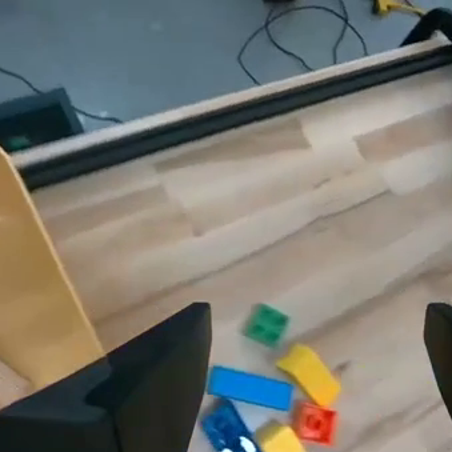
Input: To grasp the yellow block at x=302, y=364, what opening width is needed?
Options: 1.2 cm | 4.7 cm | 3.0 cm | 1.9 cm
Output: 3.0 cm
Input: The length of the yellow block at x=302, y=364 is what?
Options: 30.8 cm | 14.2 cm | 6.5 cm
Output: 6.5 cm
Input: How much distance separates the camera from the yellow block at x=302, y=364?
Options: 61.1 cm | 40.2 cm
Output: 40.2 cm
